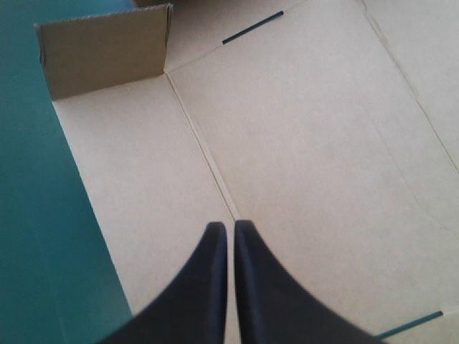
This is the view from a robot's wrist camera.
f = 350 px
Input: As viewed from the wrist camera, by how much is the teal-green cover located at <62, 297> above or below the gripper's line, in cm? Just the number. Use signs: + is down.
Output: 16.3
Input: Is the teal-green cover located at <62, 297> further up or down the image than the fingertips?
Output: down
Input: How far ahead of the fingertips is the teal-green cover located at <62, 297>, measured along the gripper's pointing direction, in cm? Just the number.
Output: 15.7
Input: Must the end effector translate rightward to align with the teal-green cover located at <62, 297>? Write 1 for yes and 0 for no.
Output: 0
